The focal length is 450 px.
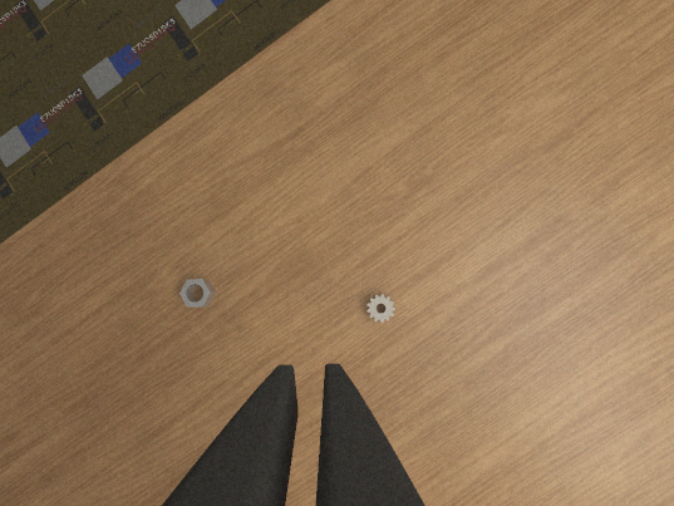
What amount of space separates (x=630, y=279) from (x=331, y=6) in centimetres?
36.6

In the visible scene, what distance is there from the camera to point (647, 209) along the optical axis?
0.38 meters

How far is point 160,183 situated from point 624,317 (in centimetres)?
43.8

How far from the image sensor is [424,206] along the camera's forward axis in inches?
16.02

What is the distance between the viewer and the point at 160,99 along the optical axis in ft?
4.26

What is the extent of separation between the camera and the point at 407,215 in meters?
0.41

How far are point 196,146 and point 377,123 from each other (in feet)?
0.57

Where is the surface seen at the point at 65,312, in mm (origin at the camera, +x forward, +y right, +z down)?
(447, -265, 58)

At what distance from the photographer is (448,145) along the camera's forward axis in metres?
0.41

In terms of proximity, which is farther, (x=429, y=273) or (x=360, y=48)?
(x=360, y=48)

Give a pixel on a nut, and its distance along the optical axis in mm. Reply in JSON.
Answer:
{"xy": [188, 293], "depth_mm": 422}

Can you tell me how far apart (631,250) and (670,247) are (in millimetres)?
31

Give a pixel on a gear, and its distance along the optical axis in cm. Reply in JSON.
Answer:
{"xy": [375, 312], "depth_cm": 39.4}

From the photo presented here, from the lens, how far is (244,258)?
42.6cm

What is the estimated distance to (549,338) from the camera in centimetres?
38.3

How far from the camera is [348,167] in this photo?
0.42m

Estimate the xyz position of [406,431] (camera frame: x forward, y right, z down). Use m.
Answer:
(0.393, 0.061, 0.157)
